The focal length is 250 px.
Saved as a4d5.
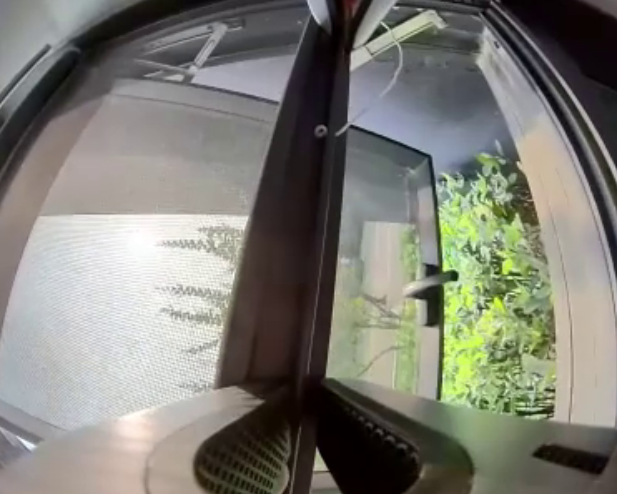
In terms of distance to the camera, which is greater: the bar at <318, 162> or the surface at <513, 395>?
the surface at <513, 395>

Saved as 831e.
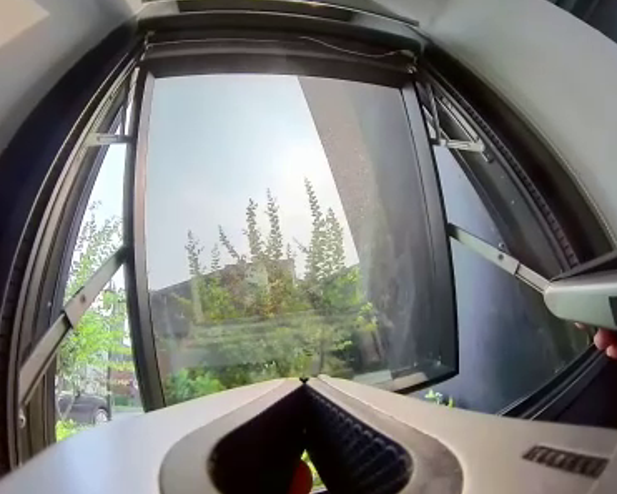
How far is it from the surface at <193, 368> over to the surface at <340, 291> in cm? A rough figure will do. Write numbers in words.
thirty-three centimetres

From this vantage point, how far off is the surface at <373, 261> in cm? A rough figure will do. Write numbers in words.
fifty-five centimetres

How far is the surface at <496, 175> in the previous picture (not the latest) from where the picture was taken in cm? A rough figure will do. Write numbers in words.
forty-seven centimetres

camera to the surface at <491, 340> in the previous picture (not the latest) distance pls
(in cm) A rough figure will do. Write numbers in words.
forty-two centimetres

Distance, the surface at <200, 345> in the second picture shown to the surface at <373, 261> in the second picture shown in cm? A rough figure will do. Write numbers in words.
forty centimetres

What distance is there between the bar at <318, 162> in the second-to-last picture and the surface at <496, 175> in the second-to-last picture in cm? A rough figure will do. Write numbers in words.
fifty-four centimetres

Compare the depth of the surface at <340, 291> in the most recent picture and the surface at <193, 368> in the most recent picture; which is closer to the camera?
the surface at <193, 368> in the most recent picture

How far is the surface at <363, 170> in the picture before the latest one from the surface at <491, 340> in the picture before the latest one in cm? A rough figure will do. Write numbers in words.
forty-five centimetres

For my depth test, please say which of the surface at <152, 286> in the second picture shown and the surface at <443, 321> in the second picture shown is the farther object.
the surface at <443, 321> in the second picture shown

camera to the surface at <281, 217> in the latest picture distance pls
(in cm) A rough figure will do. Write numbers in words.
fifty centimetres

